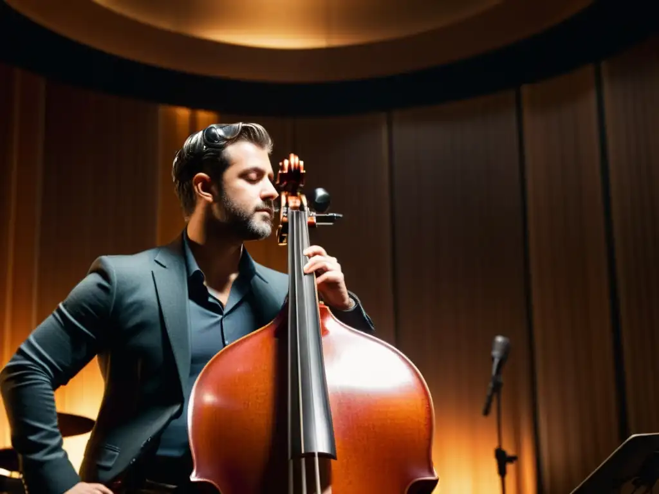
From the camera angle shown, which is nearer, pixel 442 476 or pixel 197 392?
pixel 197 392

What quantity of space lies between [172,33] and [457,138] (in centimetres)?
197

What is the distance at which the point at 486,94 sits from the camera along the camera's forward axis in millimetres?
4445

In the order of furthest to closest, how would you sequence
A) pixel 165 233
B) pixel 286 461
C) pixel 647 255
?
pixel 165 233, pixel 647 255, pixel 286 461

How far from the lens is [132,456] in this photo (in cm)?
127

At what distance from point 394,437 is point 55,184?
335 centimetres

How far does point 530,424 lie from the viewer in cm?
399

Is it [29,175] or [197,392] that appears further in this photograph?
[29,175]

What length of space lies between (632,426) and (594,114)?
71.1 inches

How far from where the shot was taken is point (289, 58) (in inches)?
178

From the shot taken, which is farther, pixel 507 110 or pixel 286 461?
pixel 507 110

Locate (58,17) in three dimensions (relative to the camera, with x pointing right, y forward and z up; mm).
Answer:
(-1564, 3871, 1326)

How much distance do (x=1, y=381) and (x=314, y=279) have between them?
64cm

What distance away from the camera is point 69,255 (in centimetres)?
392

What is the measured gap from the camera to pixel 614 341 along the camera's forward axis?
375 centimetres

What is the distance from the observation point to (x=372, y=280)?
447cm

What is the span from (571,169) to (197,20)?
102 inches

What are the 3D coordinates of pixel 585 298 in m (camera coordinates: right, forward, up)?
(1.49, 3.90, -0.30)

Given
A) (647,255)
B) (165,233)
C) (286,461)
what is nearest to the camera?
(286,461)

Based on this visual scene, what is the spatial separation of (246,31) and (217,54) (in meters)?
0.32

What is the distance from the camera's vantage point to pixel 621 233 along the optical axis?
3.78m

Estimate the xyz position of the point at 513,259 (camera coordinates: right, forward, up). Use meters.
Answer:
(1.15, 4.19, -0.08)

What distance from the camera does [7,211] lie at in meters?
3.69
